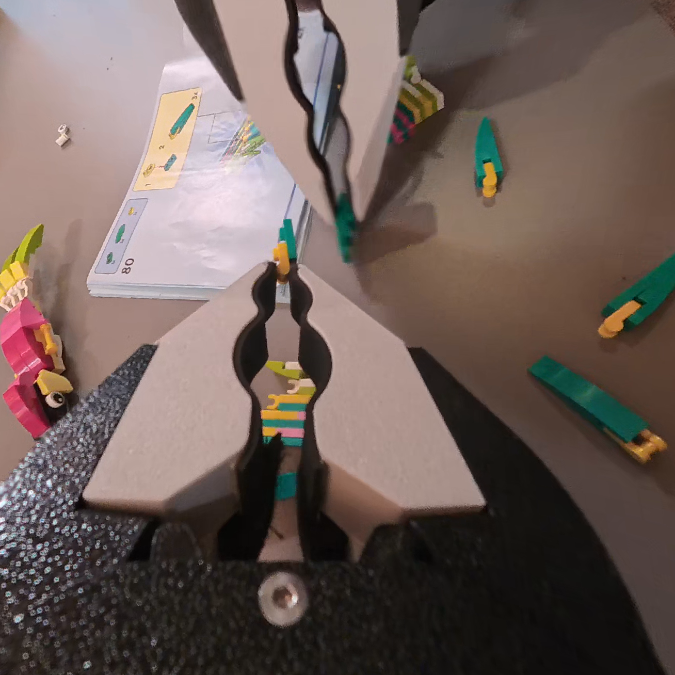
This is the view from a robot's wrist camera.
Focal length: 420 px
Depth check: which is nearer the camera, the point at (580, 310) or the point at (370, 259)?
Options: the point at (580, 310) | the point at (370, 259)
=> the point at (580, 310)
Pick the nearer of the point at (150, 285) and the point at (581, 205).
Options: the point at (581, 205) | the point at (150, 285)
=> the point at (581, 205)
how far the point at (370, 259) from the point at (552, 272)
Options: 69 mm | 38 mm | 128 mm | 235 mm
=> 69 mm
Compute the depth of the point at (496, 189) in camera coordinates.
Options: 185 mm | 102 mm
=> 185 mm
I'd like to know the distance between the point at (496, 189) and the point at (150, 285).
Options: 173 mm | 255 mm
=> 173 mm
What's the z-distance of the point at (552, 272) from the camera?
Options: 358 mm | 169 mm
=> 169 mm
